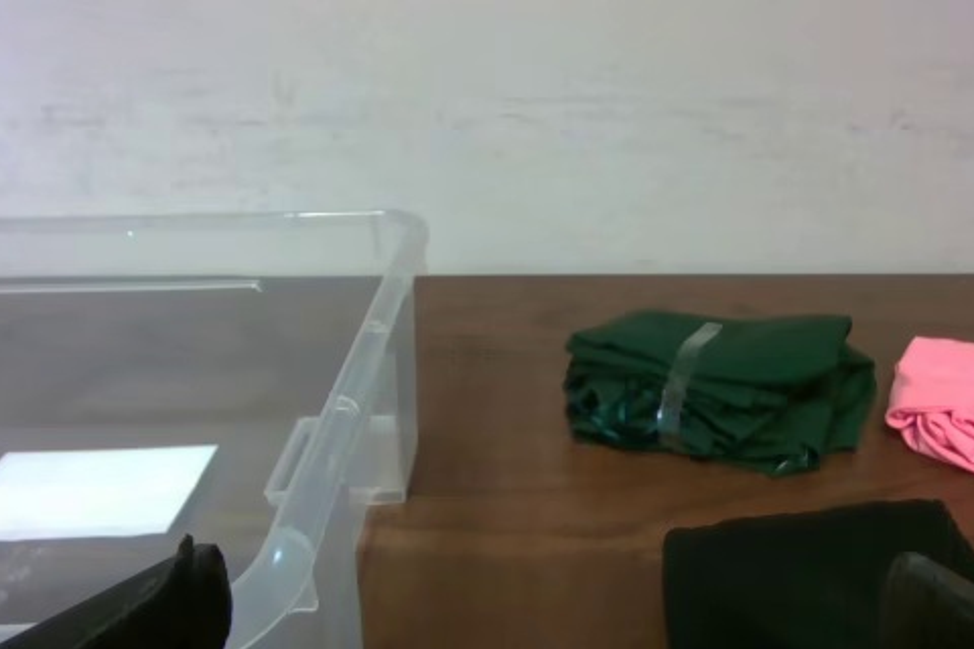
(1) If you covered the half of the photo that doesn't show the part of the dark garment at (774, 579), which half would stay visible, right or left?
A: right
B: left
Solution: A
(2) Suppose the image is mirrored across its vertical midline. Is the container at (210, 331) then right or left of centre?
A: left
B: right
Solution: B
(3) Of right or left, which half of the picture contains the green garment at (784, 382)?
A: right
B: left
Solution: A
(4) One statement says the green garment at (784, 382) is right of the image centre; another says it is left. Which should be rejected, the first or the second?
A: the second
B: the first
Solution: A
